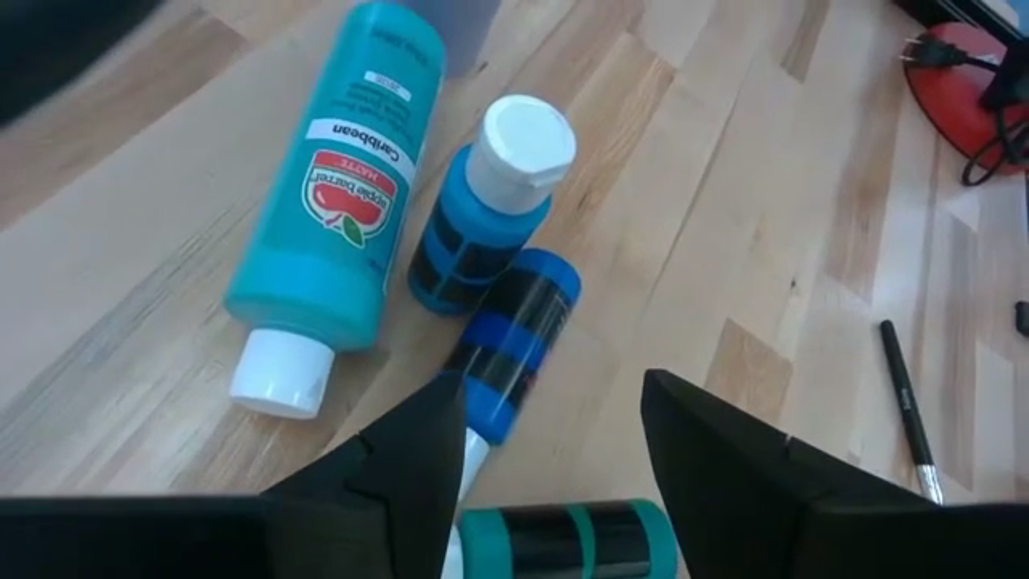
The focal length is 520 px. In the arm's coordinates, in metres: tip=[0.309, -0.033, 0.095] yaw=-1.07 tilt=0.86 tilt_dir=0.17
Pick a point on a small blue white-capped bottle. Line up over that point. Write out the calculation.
Small blue white-capped bottle: at (487, 203)
Going straight down, the gripper lands at: (449, 459)
Gap right in the image ≈ -0.010 m (measured parallel to the ground, though from here the point appears right of the landing spot)
Gap up in the image ≈ 0.060 m
Image right, in the arm's axes = (cos(yaw), sin(yaw)) = (cos(-1.07), sin(-1.07)) = (0.480, -0.877)
Image up, in the arm's axes = (-sin(yaw), cos(yaw)) = (0.877, 0.480)
Move = gap right × image right + gap up × image up = -0.010 × (0.480, -0.877) + 0.060 × (0.877, 0.480) = (0.048, 0.038) m
Goal = tip + move = (0.309, -0.033) + (0.048, 0.038) = (0.357, 0.005) m
Distance to move = √(0.048² + 0.038²) = 0.061 m
Lined up before moving (within 0.02 m)? 0.061 ≥ 0.02, so no
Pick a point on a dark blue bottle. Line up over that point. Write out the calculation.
Dark blue bottle: at (518, 341)
Going straight down, the gripper lands at: (449, 459)
Gap right in the image ≈ 0.016 m
Gap up in the image ≈ 0.038 m
Image right, in the arm's axes = (cos(yaw), sin(yaw)) = (cos(-1.07), sin(-1.07)) = (0.480, -0.877)
Image up, in the arm's axes = (-sin(yaw), cos(yaw)) = (0.877, 0.480)
Move = gap right × image right + gap up × image up = 0.016 × (0.480, -0.877) + 0.038 × (0.877, 0.480) = (0.041, 0.004) m
Goal = tip + move = (0.309, -0.033) + (0.041, 0.004) = (0.350, -0.029) m
Distance to move = √(0.041² + 0.004²) = 0.041 m
Lined up before moving (within 0.02 m)? 0.041 ≥ 0.02, so no
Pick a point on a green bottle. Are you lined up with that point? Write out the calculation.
Green bottle: at (561, 539)
Going straight down, the gripper lands at: (449, 459)
Gap right in the image ≈ 0.033 m
Gap up in the image ≈ -0.028 m
Image right, in the arm's axes = (cos(yaw), sin(yaw)) = (cos(-1.07), sin(-1.07)) = (0.480, -0.877)
Image up, in the arm's axes = (-sin(yaw), cos(yaw)) = (0.877, 0.480)
Move = gap right × image right + gap up × image up = 0.033 × (0.480, -0.877) + (-0.028) × (0.877, 0.480) = (-0.009, -0.042) m
Goal = tip + move = (0.309, -0.033) + (-0.009, -0.042) = (0.300, -0.075) m
Distance to move = √((-0.009)² + (-0.042)²) = 0.043 m
Lined up (within 0.02 m)? 0.043 ≥ 0.02, so no
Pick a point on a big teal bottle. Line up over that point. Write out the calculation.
Big teal bottle: at (336, 192)
Going straight down, the gripper lands at: (449, 459)
Gap right in the image ≈ -0.054 m
Gap up in the image ≈ 0.075 m
Image right, in the arm's axes = (cos(yaw), sin(yaw)) = (cos(-1.07), sin(-1.07)) = (0.480, -0.877)
Image up, in the arm's axes = (-sin(yaw), cos(yaw)) = (0.877, 0.480)
Move = gap right × image right + gap up × image up = -0.054 × (0.480, -0.877) + 0.075 × (0.877, 0.480) = (0.040, 0.083) m
Goal = tip + move = (0.309, -0.033) + (0.040, 0.083) = (0.349, 0.050) m
Distance to move = √(0.040² + 0.083²) = 0.092 m
Lined up before moving (within 0.02 m)? 0.092 ≥ 0.02, so no
